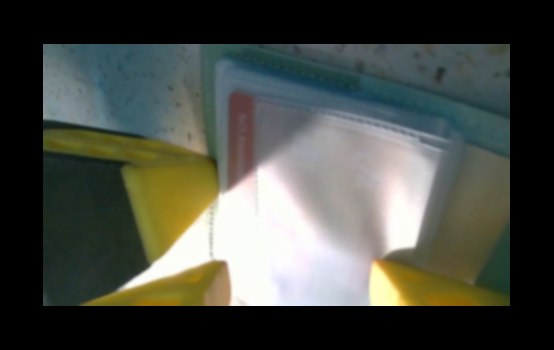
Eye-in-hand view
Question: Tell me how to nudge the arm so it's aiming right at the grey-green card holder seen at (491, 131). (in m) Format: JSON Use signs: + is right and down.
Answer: {"right_m": 0.042, "down_m": -0.046}

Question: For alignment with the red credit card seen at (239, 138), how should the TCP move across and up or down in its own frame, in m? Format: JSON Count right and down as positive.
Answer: {"right_m": -0.020, "down_m": -0.030}

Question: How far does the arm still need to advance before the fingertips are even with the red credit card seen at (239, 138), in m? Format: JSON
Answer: {"value_m": 0.031}

